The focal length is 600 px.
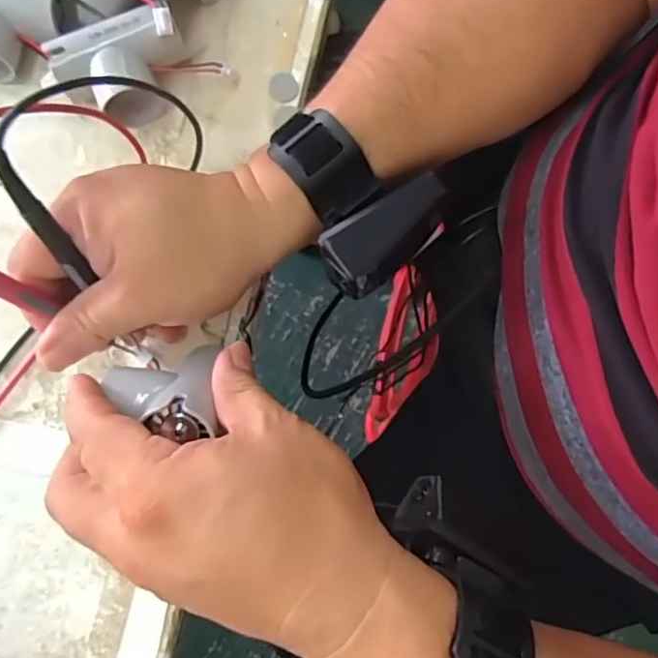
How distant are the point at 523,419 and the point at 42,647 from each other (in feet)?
0.92

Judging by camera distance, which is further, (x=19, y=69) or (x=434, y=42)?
(x=19, y=69)

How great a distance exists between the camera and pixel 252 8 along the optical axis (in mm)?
372

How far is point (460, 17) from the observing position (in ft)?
0.89

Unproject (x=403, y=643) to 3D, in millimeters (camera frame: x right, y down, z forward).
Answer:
(27, 109, 210)

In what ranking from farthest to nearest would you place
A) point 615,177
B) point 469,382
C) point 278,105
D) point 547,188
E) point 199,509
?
point 469,382
point 278,105
point 547,188
point 615,177
point 199,509

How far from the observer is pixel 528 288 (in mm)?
309

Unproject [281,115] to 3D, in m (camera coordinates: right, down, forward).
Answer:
(-0.028, -0.131, 0.367)

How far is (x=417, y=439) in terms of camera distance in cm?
53.3

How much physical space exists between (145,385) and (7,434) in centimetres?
10.9

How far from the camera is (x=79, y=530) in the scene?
23.7 centimetres

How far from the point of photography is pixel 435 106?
28.4 cm

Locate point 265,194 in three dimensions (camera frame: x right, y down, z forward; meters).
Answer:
(-0.029, -0.063, 0.281)

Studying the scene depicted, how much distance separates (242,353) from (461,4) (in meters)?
0.19

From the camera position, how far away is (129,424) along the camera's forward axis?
0.24m

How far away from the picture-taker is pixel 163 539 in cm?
20.9

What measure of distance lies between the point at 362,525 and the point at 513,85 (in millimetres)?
218

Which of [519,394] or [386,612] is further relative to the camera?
[519,394]

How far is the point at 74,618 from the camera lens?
0.32m

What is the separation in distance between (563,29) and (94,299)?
0.25 m

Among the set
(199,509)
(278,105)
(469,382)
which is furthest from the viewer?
(469,382)

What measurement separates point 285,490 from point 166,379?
9.9cm

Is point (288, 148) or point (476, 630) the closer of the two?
point (476, 630)
